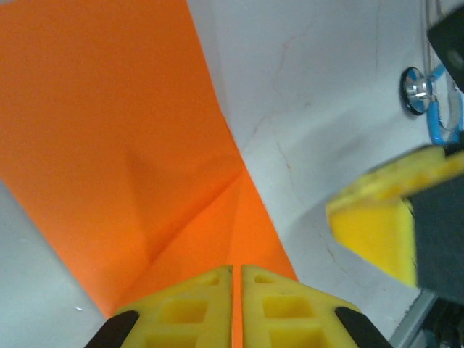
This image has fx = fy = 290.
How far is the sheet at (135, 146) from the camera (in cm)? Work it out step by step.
Actual size ≈ 9.9 cm
Endpoints: (13, 195), (221, 112)
Size in pixels = √((221 − 13)² + (195 − 112)²) = 224 px
Depth = focal length × actual size ÷ size in pixels = 290 × 9.9 ÷ 224 = 12.8 cm
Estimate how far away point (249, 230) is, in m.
0.167
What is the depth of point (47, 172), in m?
0.112
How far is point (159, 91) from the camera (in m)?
0.136
